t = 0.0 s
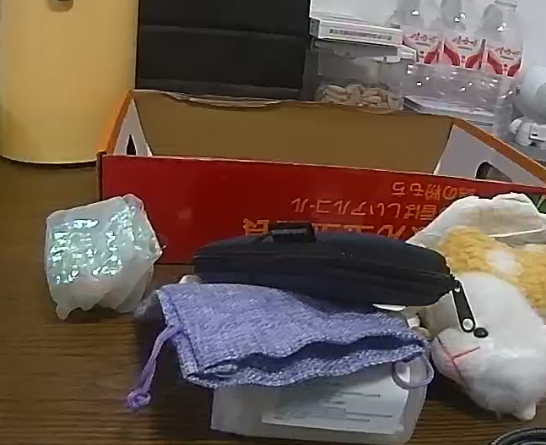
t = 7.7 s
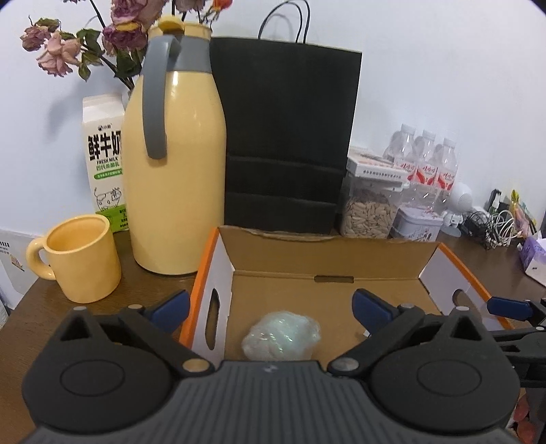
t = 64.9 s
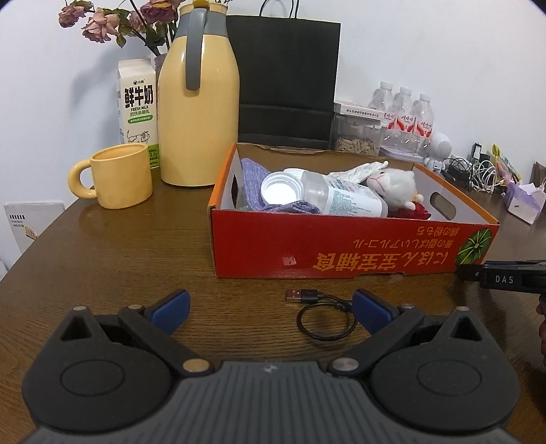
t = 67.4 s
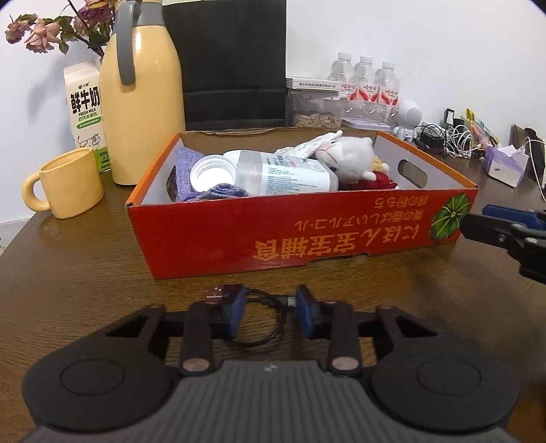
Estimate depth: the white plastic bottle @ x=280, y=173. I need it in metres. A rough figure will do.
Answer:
0.19 m, roughly.
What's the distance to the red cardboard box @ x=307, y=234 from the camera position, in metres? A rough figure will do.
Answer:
0.19 m from the camera.
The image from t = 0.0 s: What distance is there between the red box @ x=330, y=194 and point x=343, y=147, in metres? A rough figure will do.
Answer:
They're about 0.24 m apart.
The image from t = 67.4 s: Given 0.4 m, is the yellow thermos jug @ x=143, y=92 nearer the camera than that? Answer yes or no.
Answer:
yes
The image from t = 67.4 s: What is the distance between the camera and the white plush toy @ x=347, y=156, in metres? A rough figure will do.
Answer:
0.23 m, roughly.
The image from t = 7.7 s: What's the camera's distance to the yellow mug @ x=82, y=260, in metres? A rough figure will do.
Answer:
Maybe 0.22 m.
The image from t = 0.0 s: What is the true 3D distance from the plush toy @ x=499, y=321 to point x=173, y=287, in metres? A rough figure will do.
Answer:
Approximately 0.15 m.
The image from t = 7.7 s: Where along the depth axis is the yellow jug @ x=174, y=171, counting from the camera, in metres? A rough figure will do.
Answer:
Around 0.25 m.
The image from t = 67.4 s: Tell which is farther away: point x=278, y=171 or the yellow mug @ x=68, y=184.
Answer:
I think the yellow mug @ x=68, y=184.
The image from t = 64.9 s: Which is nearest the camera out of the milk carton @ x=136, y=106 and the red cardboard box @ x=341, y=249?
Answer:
The red cardboard box is the nearer one.
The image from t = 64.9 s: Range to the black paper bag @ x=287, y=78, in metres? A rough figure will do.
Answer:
0.44 m from the camera.
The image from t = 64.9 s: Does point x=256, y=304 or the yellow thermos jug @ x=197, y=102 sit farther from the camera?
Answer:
The yellow thermos jug @ x=197, y=102 is more distant.
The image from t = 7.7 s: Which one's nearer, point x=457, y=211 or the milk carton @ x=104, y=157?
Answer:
The milk carton @ x=104, y=157, it seems.
